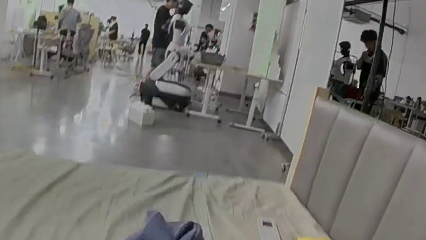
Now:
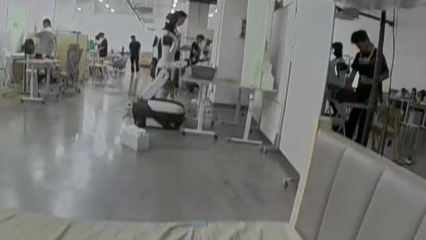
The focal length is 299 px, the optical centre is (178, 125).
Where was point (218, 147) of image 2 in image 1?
[221, 130]
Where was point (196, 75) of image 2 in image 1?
[204, 60]
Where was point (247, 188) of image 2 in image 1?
[245, 170]
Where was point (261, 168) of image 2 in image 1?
[261, 153]
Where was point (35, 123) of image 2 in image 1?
[42, 96]
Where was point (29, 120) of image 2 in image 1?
[37, 92]
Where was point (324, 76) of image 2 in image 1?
[328, 69]
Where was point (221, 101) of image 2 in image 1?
[227, 91]
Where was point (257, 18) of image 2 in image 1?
[268, 11]
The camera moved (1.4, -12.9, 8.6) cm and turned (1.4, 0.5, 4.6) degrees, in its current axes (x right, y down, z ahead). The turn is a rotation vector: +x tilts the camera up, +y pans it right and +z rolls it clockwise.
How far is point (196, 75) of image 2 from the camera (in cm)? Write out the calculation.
Match in image 1: (204, 60)
Lens distortion: small
Without the rotation = (204, 60) rotated by (-1.4, -0.5, -4.6) degrees = (196, 66)
Shift in y = 66 - 75 = -9 px, too small to triangulate
Estimated depth ~ 399.1 cm
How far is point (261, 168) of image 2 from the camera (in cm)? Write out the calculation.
Match in image 1: (261, 153)
Lens distortion: small
Without the rotation = (261, 153) rotated by (-1.4, -0.5, -4.6) degrees = (261, 154)
Shift in y = 154 - 168 = -14 px
Pixels from centre = 154 - 125 = 29 px
Depth = (focal length * move down - pixels from centre * move ahead) / shift = (299 * (-12.9) - 29 * 8.6) / (-14) = (-3857.1 - 249.4) / (-14) = -4106.5 / (-14) = 293.3 cm
